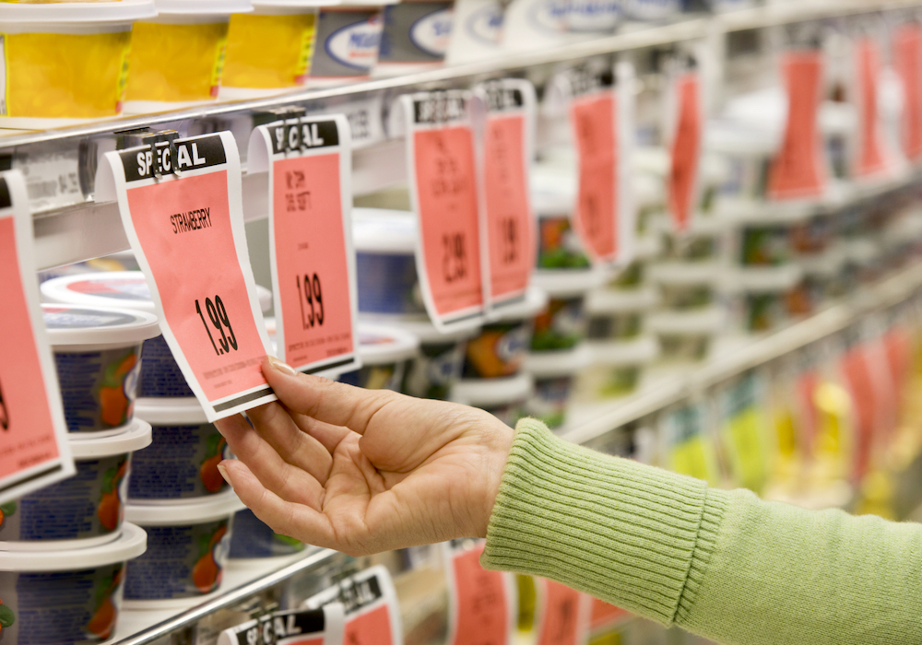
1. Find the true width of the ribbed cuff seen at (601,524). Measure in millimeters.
77
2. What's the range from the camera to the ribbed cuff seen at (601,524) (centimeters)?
89.3
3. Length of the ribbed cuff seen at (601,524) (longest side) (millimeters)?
124
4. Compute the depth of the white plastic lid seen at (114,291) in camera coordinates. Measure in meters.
0.887
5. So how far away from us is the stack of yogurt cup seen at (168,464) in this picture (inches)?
35.2
